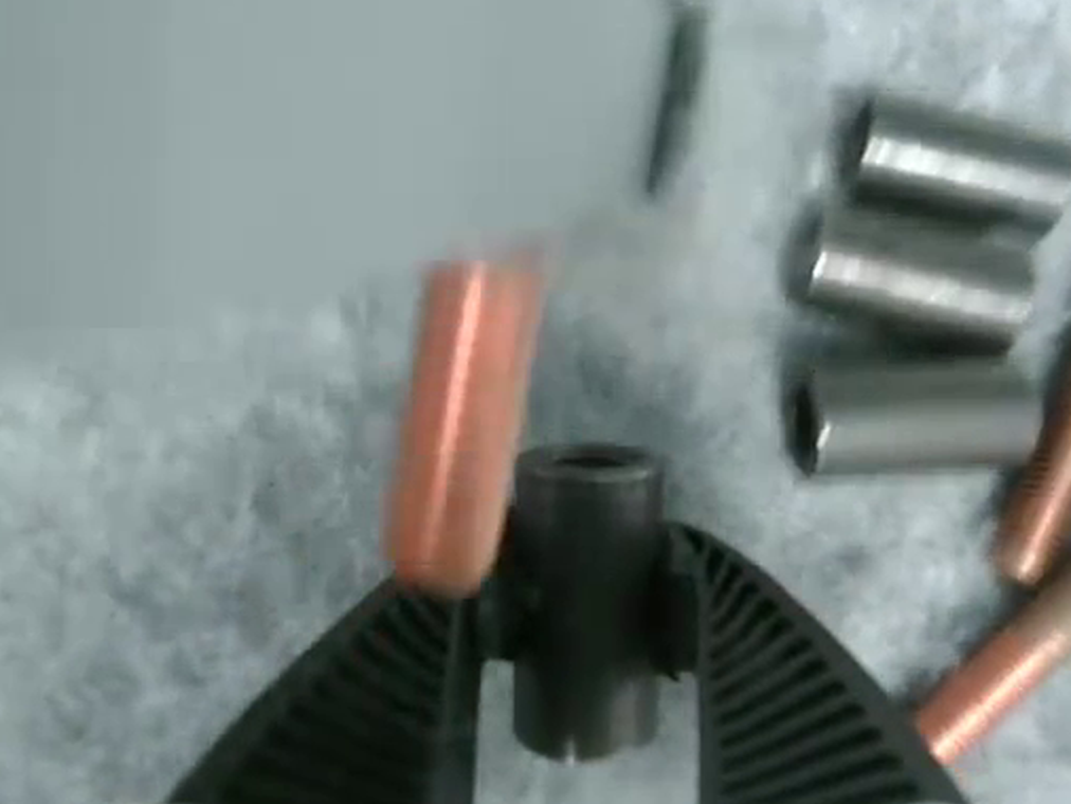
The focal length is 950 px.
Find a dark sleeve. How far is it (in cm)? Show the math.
Pixel: (581, 648)
Edge pixels: (593, 445), (593, 758)
Apparent span = 758 - 445 = 313 px
Real span ≈ 3.7 cm
Distance from the camera = focal length · real span / apparent span = 950 · 3.7 / 313 = 11.2 cm
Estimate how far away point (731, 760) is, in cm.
8.6
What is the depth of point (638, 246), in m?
0.15
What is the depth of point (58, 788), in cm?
12.2
